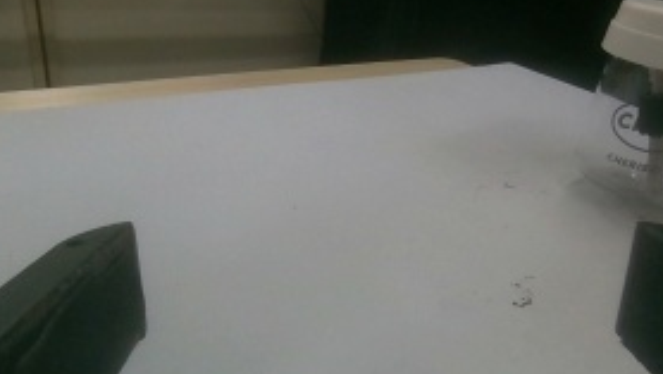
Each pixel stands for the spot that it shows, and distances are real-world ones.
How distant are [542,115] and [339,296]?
0.366 m

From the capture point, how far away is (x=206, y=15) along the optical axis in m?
1.632

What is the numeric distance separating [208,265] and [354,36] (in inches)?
57.67

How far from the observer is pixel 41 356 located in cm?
6.2

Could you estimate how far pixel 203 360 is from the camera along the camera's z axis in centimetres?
19.2

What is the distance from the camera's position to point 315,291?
234 millimetres

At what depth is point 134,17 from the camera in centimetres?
150.2

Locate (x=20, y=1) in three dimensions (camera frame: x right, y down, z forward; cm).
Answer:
(-77.5, -46.3, 129.5)

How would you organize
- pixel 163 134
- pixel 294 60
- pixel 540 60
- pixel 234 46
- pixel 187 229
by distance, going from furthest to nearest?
pixel 294 60 > pixel 234 46 > pixel 540 60 > pixel 163 134 > pixel 187 229

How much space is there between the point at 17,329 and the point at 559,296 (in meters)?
0.252

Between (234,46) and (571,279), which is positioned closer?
(571,279)

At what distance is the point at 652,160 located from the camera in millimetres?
329

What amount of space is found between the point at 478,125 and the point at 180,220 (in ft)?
0.956

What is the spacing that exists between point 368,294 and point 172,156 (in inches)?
6.50

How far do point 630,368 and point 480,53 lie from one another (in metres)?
1.006

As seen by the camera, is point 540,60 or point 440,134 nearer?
point 440,134

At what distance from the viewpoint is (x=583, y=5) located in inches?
35.86

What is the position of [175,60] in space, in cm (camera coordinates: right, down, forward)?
(-49.3, -39.8, 164.6)

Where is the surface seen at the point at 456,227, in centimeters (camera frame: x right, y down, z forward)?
(7.3, 2.4, 30.2)

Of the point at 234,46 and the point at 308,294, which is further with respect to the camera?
the point at 234,46

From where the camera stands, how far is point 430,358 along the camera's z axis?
0.208 metres

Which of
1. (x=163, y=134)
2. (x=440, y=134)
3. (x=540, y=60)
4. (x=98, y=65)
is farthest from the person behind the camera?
(x=98, y=65)

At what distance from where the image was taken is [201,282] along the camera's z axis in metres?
0.230
